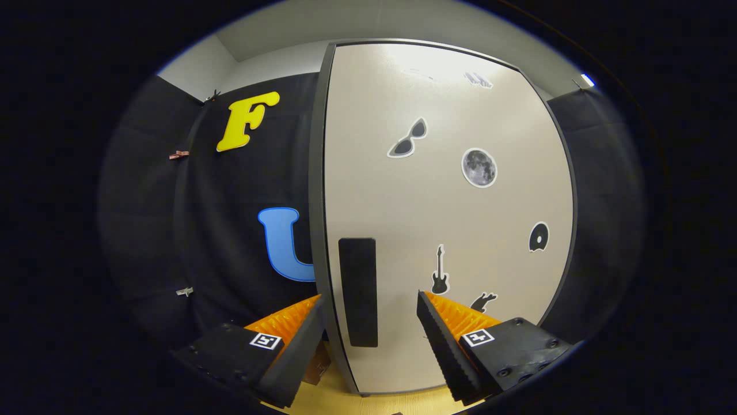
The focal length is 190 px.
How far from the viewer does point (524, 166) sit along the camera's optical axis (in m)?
0.174

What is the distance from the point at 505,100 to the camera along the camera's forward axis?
0.171 m

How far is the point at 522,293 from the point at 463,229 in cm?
16.0

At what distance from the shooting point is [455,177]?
0.178 meters

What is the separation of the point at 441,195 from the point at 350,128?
0.123 m

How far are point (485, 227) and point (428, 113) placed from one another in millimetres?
157

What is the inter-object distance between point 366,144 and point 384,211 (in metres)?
0.079

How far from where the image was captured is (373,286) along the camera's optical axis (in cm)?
18.0

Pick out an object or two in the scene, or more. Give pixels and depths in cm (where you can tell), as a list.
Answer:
- wooden floor (328, 400)
- cabinet door (449, 230): 18.0 cm
- black handle (357, 292)
- moon (478, 168): 17.6 cm
- guitar (440, 271): 18.1 cm

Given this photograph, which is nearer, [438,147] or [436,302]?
[436,302]

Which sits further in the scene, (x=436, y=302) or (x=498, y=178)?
(x=498, y=178)

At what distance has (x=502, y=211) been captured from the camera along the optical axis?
178 millimetres

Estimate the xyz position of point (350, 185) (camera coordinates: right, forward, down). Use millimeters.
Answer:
(-22, 181, -33)

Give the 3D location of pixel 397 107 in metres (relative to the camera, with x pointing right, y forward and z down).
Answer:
(0.026, 0.176, -0.136)

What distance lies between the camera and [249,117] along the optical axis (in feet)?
1.472

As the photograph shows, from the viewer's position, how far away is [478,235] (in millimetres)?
179

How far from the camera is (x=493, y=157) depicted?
17.5cm
